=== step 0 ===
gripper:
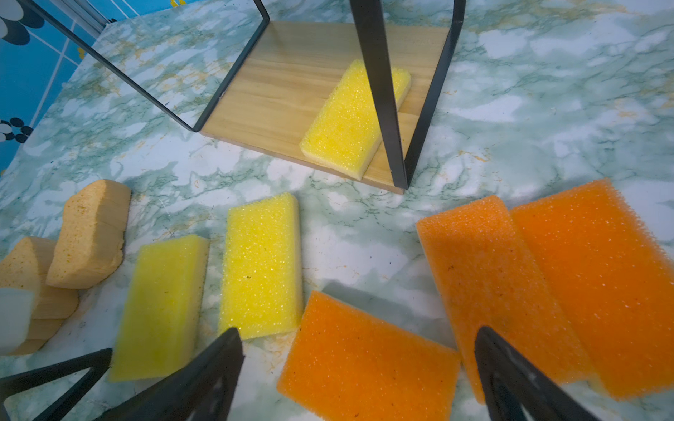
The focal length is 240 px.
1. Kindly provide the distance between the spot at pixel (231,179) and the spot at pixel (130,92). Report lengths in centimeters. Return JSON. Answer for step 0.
{"value_cm": 32}
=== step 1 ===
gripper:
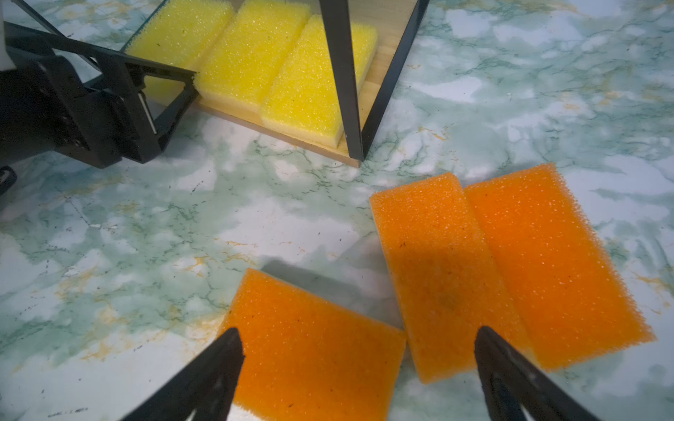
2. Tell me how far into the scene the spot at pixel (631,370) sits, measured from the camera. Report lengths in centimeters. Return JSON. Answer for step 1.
{"value_cm": 14}
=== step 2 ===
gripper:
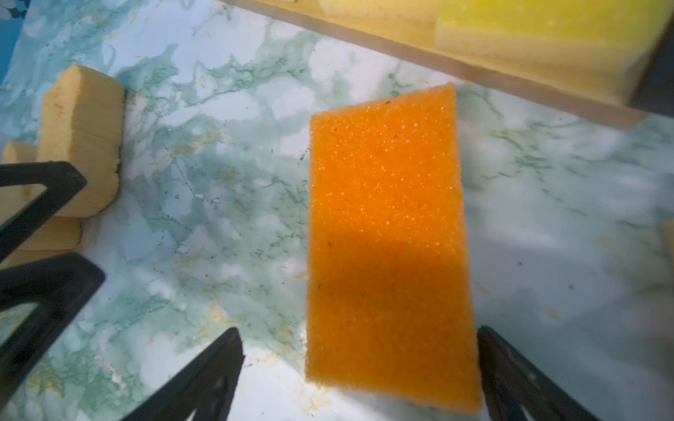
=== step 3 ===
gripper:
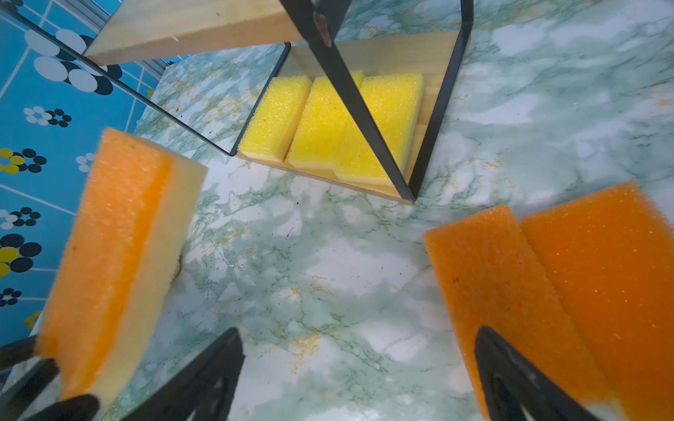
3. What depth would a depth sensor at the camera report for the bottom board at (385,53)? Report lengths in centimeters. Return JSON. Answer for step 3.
{"value_cm": 30}
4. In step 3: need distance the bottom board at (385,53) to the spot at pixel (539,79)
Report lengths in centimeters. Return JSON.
{"value_cm": 17}
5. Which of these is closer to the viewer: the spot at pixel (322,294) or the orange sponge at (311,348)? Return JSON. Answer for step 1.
{"value": "orange sponge at (311,348)"}
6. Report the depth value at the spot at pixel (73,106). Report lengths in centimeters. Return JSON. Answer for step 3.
{"value_cm": 61}
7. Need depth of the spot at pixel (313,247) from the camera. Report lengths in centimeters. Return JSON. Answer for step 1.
{"value_cm": 19}
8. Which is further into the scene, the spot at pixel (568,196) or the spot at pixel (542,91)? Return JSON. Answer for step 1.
{"value": "spot at pixel (542,91)"}
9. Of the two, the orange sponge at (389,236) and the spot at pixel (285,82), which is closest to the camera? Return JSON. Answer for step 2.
{"value": "orange sponge at (389,236)"}
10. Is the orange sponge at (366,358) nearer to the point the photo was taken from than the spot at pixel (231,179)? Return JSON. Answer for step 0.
{"value": true}
